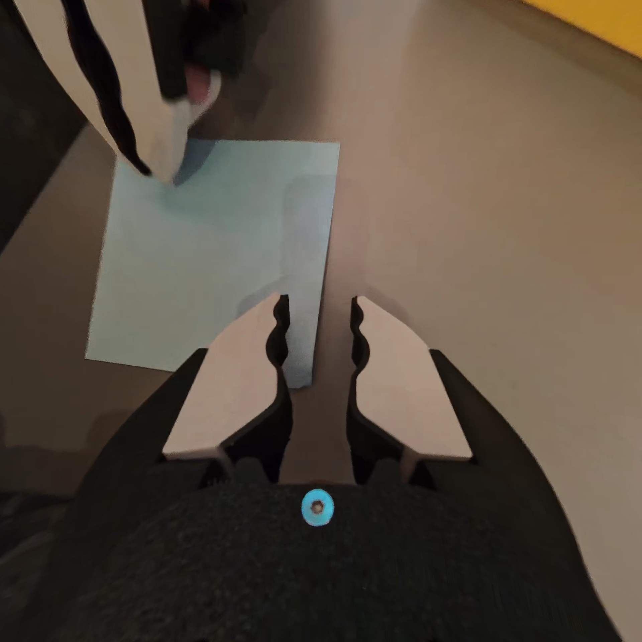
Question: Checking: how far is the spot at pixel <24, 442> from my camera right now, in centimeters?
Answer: Approximately 18 cm.

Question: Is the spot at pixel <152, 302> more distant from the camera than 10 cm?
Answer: Yes.

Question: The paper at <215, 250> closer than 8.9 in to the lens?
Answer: Yes.

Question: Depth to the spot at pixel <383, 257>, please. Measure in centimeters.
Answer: Approximately 16 cm.

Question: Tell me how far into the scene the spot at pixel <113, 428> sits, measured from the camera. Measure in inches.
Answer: Approximately 7 in.

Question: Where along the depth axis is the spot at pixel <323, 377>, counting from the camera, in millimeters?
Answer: Approximately 160 mm.

